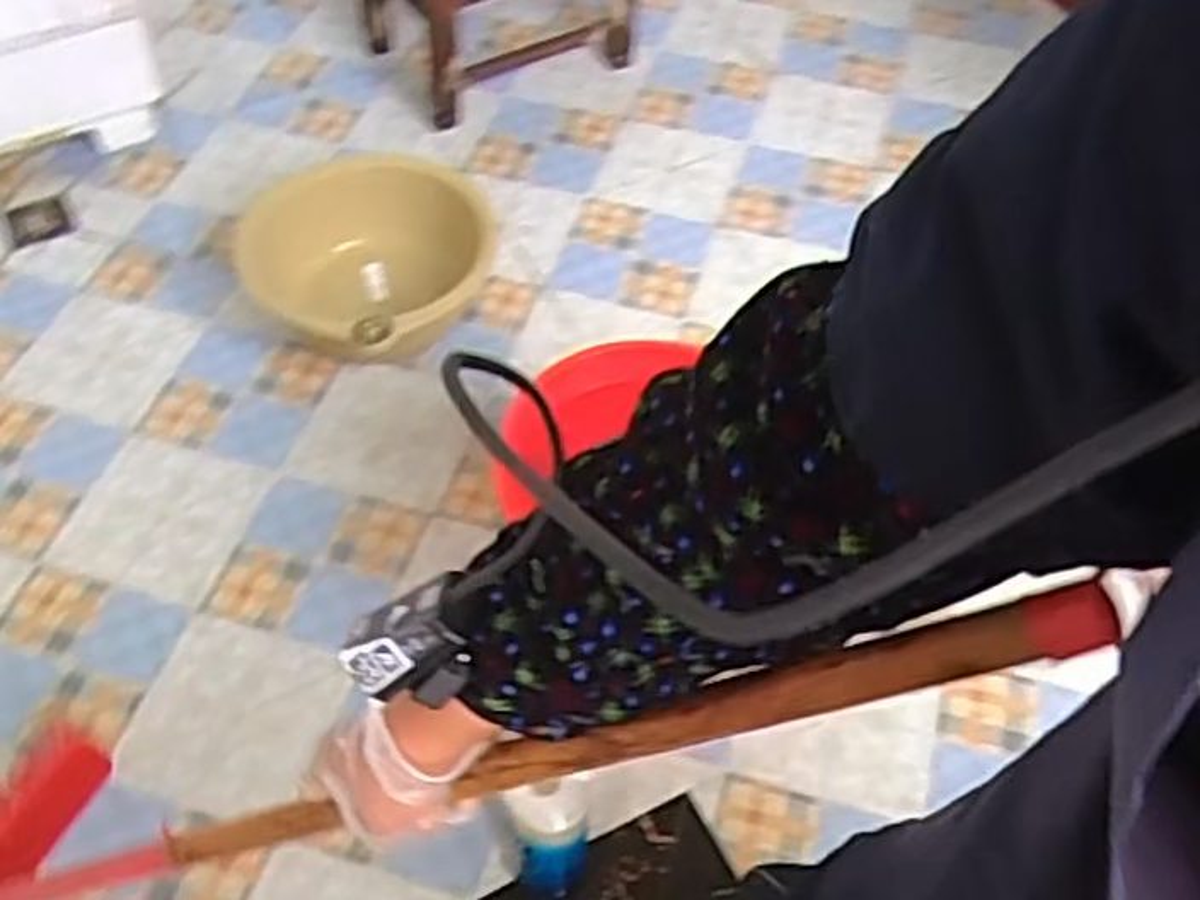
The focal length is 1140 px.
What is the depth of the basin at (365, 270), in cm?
157.1
